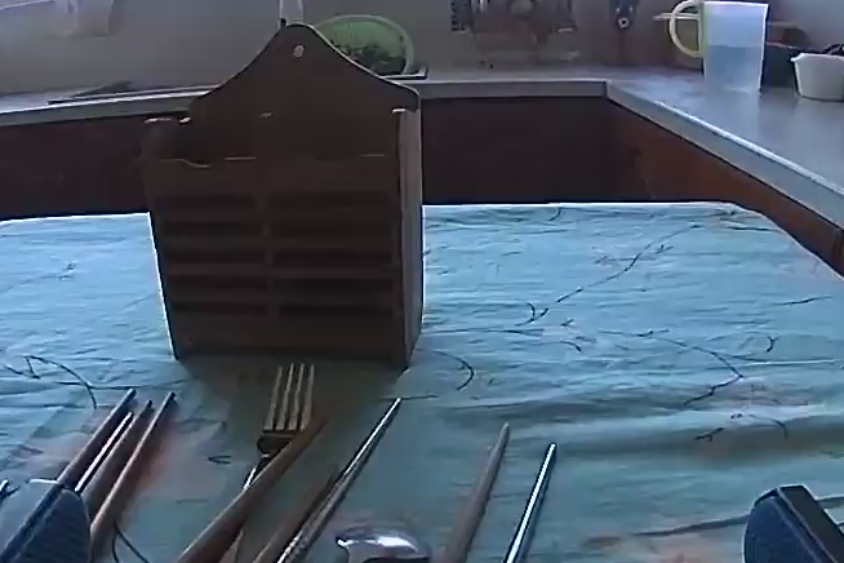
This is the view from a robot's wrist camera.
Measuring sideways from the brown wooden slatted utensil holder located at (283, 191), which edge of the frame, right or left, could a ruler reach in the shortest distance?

Left

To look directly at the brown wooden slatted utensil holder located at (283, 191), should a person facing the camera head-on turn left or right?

Right

